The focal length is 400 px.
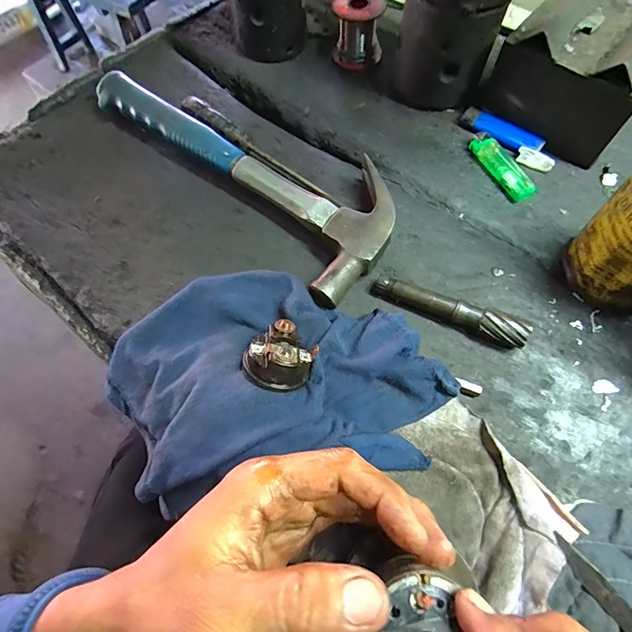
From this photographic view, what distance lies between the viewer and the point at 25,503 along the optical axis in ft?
3.44

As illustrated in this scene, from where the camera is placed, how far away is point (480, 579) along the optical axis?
0.772 ft

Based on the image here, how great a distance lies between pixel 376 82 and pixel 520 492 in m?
0.41

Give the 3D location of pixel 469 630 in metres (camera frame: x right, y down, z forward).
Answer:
(0.057, 0.116, 0.148)

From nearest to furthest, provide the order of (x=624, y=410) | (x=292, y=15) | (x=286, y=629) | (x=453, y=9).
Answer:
(x=286, y=629) < (x=624, y=410) < (x=453, y=9) < (x=292, y=15)

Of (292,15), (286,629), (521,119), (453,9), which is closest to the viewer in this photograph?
(286,629)

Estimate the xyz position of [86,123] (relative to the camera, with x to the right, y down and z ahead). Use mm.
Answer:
(-242, -203, 422)

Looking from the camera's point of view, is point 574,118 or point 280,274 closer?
point 280,274

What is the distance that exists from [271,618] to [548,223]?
1.166 ft

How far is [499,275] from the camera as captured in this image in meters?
0.33

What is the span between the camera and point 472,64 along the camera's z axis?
1.224 ft

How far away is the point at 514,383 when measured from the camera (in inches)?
11.58

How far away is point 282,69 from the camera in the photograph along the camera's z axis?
0.45 metres

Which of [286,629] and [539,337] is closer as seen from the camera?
[286,629]

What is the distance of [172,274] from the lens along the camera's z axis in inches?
13.79

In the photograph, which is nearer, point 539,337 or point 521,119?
point 539,337

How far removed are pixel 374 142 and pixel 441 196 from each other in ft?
0.30

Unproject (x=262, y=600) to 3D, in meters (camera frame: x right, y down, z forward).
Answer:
(-0.020, 0.104, 0.147)

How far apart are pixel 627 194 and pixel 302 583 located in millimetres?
295

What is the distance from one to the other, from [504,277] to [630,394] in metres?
0.12

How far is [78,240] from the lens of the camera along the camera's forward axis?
363 millimetres

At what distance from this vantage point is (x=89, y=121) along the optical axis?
1.388ft

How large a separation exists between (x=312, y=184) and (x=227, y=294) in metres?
0.14
